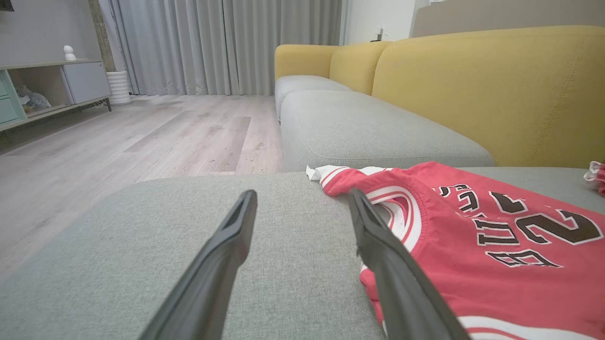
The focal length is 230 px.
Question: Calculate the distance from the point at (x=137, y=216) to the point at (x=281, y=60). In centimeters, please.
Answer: 268.9 cm.

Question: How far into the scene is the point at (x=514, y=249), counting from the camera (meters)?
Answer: 0.230 m.

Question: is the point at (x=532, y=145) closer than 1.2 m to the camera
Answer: Yes.

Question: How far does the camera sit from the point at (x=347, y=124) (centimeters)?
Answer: 72.9 cm.

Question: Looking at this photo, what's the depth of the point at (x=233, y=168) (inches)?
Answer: 49.1 in.

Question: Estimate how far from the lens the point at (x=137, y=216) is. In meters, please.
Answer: 0.284 m.

